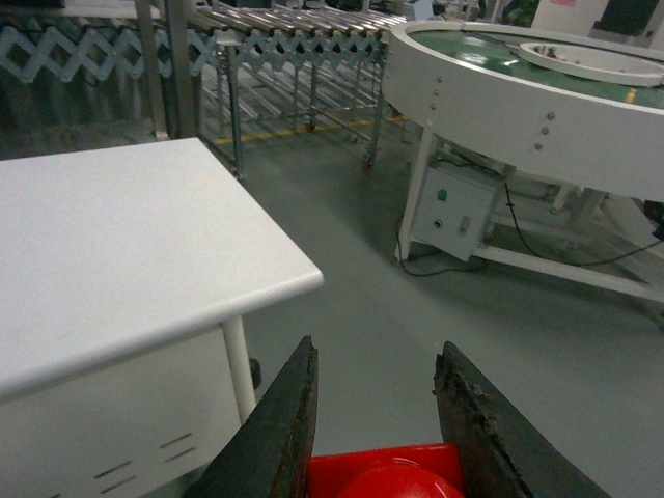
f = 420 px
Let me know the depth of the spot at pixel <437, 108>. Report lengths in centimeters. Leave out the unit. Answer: 143.6
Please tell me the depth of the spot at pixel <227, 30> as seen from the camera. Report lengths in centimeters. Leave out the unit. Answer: 167.3
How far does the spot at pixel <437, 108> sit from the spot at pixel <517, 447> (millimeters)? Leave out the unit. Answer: 1511
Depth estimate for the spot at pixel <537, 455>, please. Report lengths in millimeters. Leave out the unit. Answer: 65
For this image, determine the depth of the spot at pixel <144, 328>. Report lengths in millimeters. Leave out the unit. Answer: 425
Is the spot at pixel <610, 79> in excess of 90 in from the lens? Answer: no
